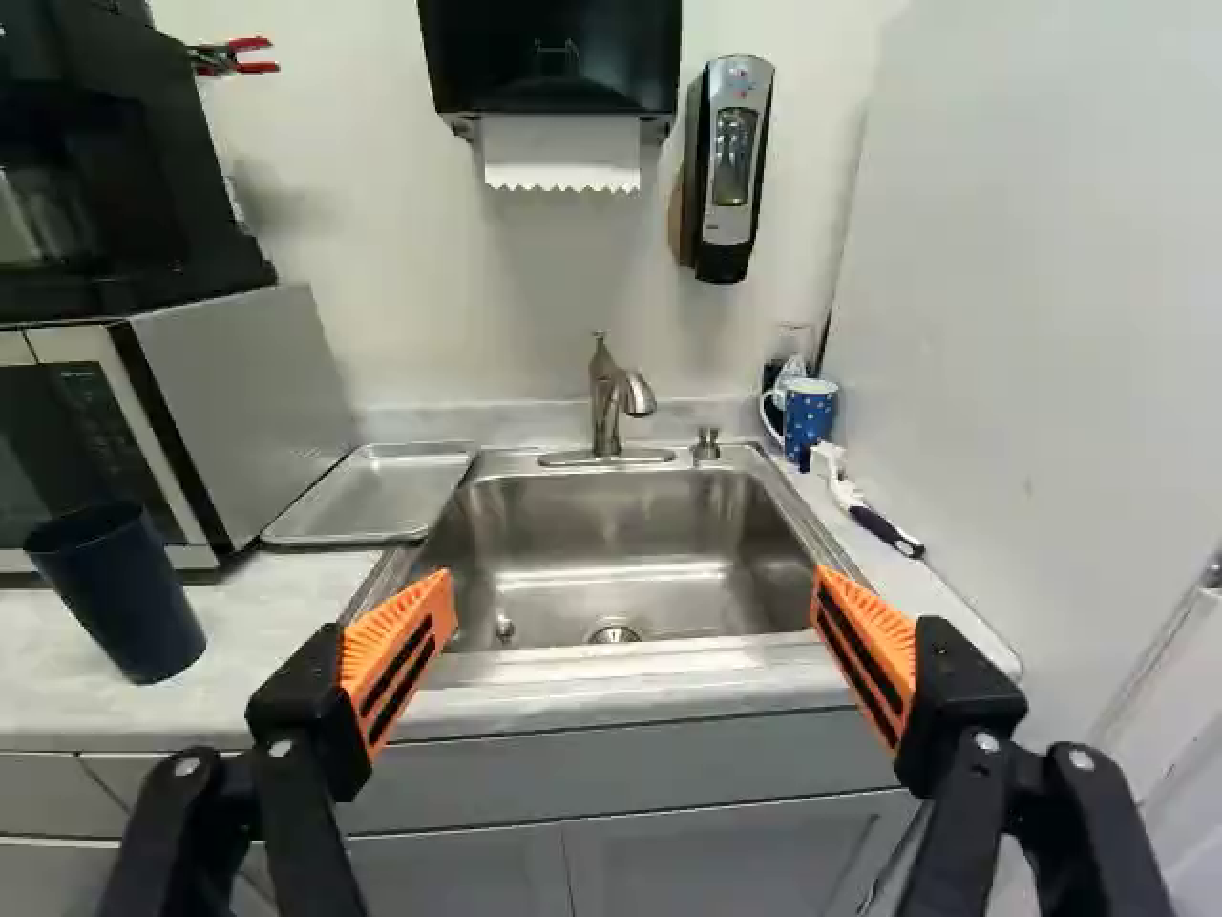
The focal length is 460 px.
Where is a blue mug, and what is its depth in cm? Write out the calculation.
Position in the image: (808, 396)
Opposite edges: (784, 382), (823, 439)
Span in pixels = √((823 − 784)² + (439 − 382)²) = 69 px
Physical span ≈ 12.3 cm
Distance = focal length × physical span ÷ span in pixels = 460 × 12.3 ÷ 69 = 82.0 cm
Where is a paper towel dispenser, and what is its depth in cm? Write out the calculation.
Position in the image: (524, 56)
Opposite edges: (428, 70), (678, 70)
Span in pixels = 678 − 428 = 250 px
Physical span ≈ 29.1 cm
Distance = focal length × physical span ÷ span in pixels = 460 × 29.1 ÷ 250 = 53.5 cm
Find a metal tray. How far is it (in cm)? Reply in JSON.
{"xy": [384, 495], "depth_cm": 76.1}
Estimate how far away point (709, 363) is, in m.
0.925
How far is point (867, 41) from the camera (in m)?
0.680
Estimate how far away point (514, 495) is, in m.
0.847
